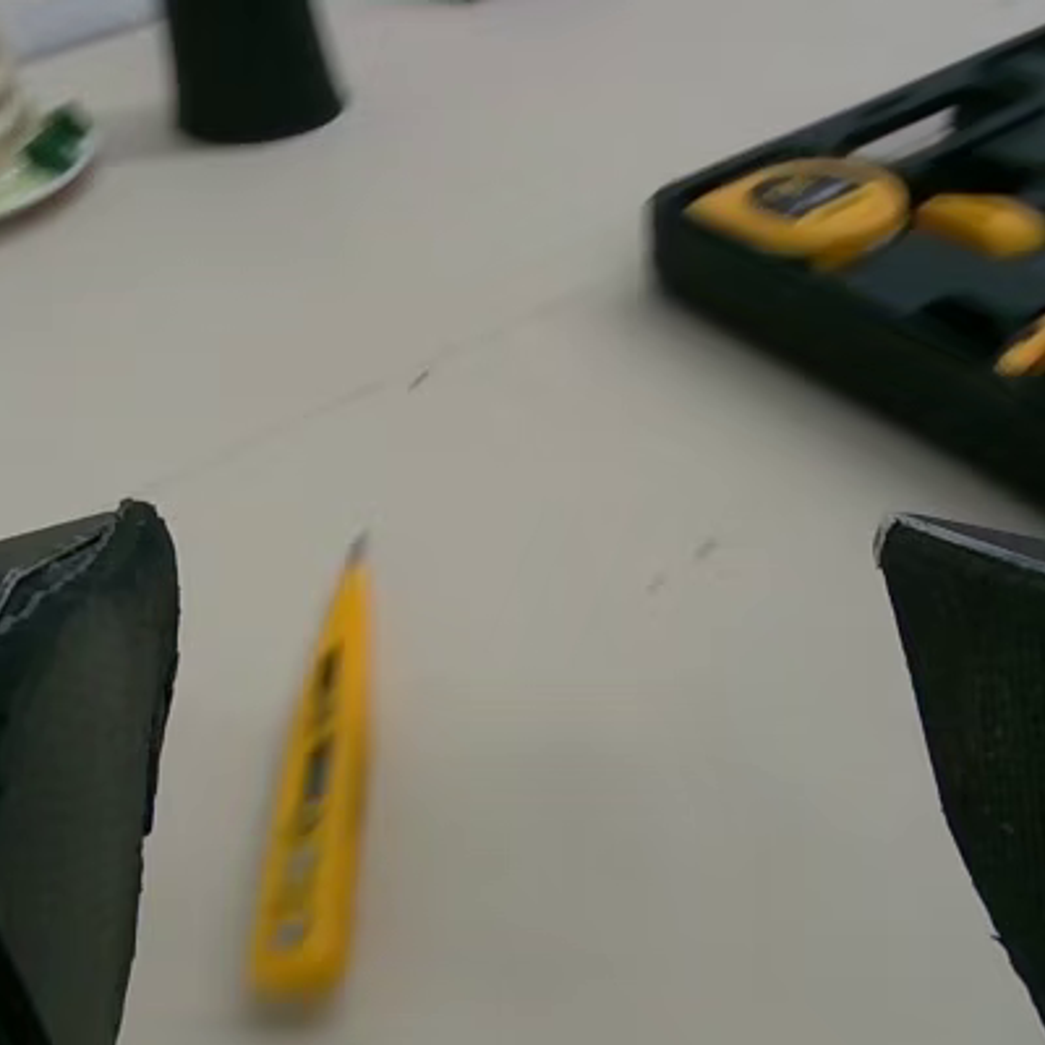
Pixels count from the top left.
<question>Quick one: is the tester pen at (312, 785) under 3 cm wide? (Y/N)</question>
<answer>Y.</answer>
